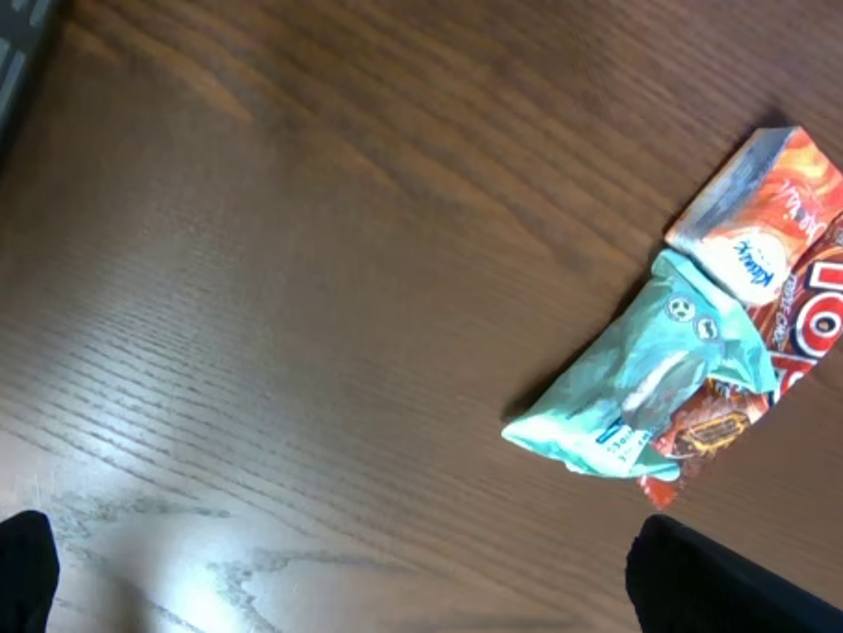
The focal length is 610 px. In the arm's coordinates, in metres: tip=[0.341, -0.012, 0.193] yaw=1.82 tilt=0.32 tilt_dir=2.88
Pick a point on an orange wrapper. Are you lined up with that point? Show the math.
Orange wrapper: pixel (762, 212)
Where the gripper would land: (269, 330)
Gap right in the image: about 0.228 m
Gap up in the image: about 0.058 m
Image right, in the arm's axes = (cos(yaw), sin(yaw)) = (cos(1.82), sin(1.82)) = (-0.247, 0.969)
Image up, in the arm's axes = (-sin(yaw), cos(yaw)) = (-0.969, -0.247)
Move = gap right * image right + gap up * image up = 0.228 * (-0.247, 0.969) + 0.058 * (-0.969, -0.247) = (-0.113, 0.207) m
Goal = tip + move = (0.341, -0.012) + (-0.113, 0.207) = (0.228, 0.195) m
Distance to move = sqrt((-0.113)^2 + 0.207^2) = 0.236 m
Lined up (within 0.02 m)? 0.236 >= 0.02, so no
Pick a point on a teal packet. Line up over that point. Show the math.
Teal packet: pixel (682, 340)
Where the gripper would land: (269, 330)
Gap right in the image: about 0.191 m
Gap up in the image: about -0.001 m
Image right, in the arm's axes = (cos(yaw), sin(yaw)) = (cos(1.82), sin(1.82)) = (-0.247, 0.969)
Image up, in the arm's axes = (-sin(yaw), cos(yaw)) = (-0.969, -0.247)
Move = gap right * image right + gap up * image up = 0.191 * (-0.247, 0.969) + (-0.001) * (-0.969, -0.247) = (-0.046, 0.185) m
Goal = tip + move = (0.341, -0.012) + (-0.046, 0.185) = (0.295, 0.173) m
Distance to move = sqrt((-0.046)^2 + 0.185^2) = 0.191 m
Lined up before moving (within 0.02 m)? 0.191 >= 0.02, so no
